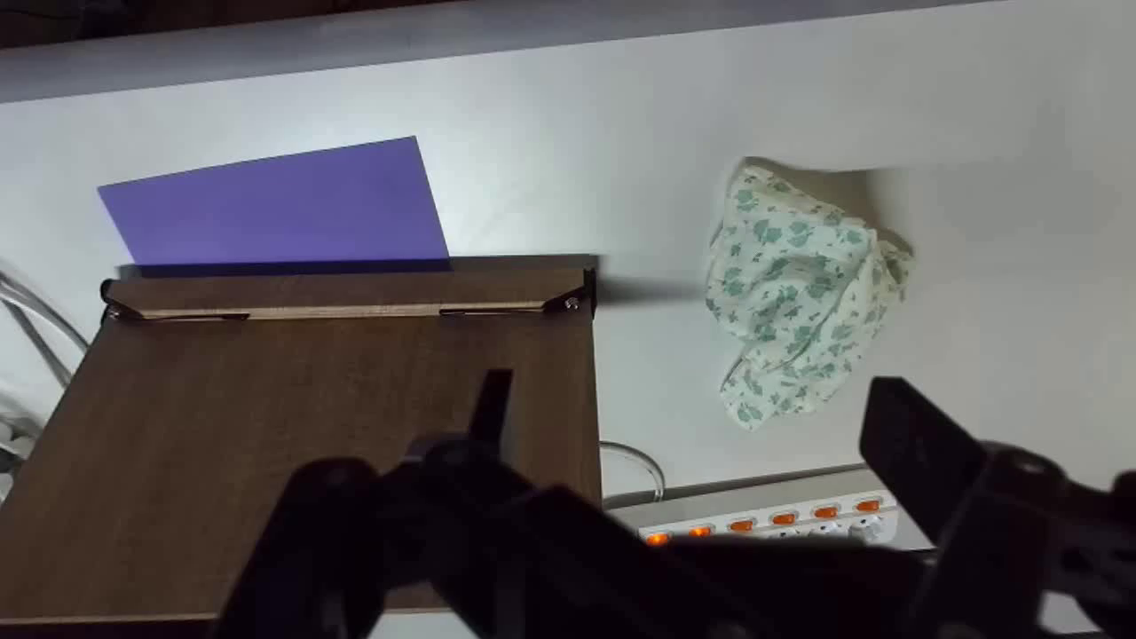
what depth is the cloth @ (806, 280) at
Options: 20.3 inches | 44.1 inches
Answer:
20.3 inches
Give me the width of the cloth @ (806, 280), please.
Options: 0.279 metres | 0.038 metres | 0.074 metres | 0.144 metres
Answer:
0.144 metres
